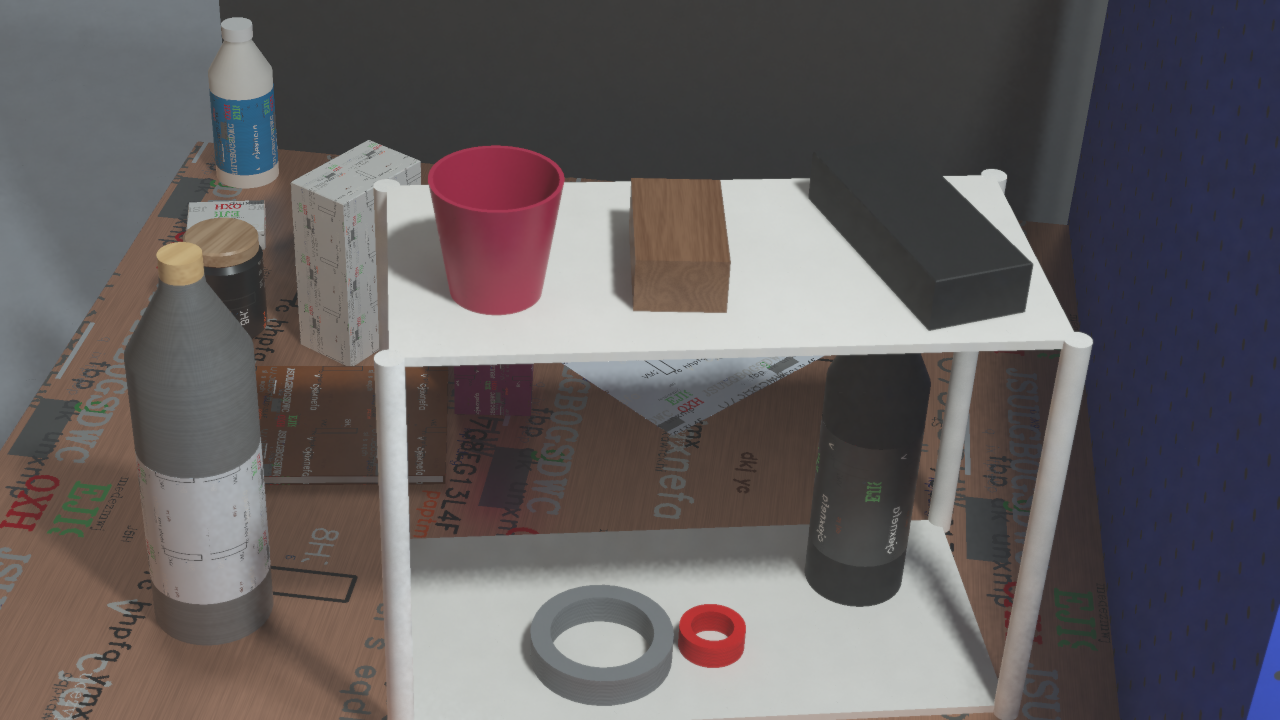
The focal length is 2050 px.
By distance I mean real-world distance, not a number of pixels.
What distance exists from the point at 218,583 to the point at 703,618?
0.356 metres

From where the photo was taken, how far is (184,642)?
59.50 inches

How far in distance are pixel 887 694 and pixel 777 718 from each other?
85 mm

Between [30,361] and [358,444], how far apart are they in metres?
1.669

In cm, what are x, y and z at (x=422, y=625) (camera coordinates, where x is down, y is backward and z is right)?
(19.8, -152.7, -16.2)

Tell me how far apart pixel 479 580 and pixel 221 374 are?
29.2 cm

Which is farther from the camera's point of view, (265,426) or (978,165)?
(978,165)

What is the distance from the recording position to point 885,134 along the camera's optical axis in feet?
7.212

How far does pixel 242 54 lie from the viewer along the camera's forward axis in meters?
1.999

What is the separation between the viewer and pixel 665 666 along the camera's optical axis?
1482 mm

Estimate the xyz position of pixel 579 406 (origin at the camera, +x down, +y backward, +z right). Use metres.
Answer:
(0.040, -1.779, -0.053)

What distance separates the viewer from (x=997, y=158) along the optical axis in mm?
2198

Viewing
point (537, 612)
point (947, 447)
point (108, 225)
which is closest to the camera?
point (537, 612)

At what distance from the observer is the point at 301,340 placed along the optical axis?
1.835m

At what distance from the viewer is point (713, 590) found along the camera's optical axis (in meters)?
1.574

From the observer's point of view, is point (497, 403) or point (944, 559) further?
point (497, 403)

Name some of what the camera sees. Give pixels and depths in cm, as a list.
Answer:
- cup (496, 242): 125.8 cm

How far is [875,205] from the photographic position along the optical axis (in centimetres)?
135.9
